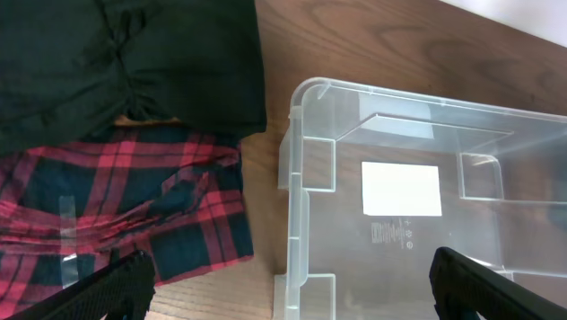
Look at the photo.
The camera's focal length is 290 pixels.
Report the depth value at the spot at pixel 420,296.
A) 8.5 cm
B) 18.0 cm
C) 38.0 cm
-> C
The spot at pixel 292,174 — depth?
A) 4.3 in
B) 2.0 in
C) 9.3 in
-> C
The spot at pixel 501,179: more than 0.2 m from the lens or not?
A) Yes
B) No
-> A
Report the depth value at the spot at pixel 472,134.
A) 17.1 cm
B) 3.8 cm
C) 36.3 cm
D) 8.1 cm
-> C
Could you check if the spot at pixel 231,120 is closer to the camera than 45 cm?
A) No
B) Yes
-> B
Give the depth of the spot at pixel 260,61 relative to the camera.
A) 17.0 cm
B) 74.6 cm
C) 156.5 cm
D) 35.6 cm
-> D
